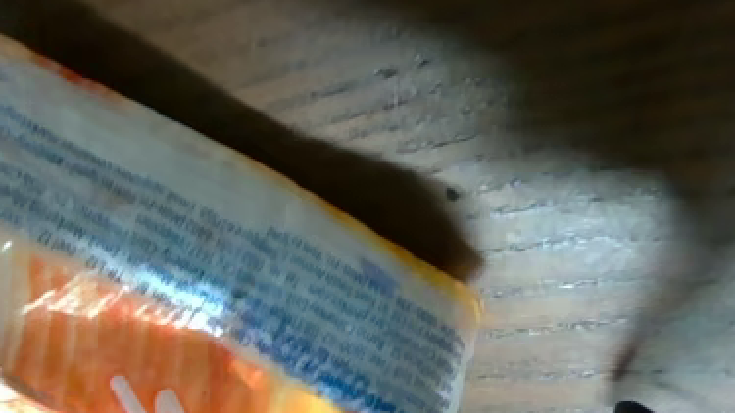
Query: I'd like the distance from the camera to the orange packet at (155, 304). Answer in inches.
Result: roughly 2.8 in
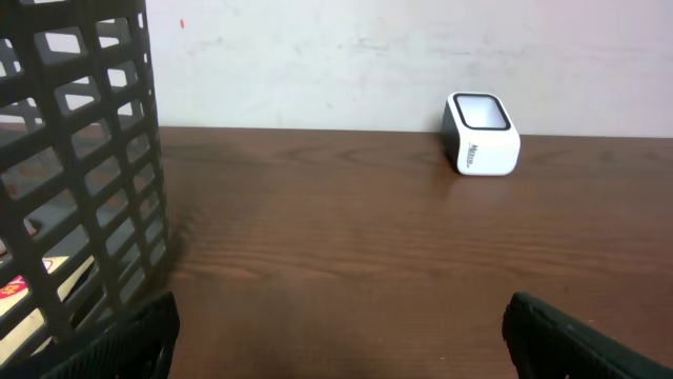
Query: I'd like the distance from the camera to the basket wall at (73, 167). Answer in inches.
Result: roughly 6.4 in
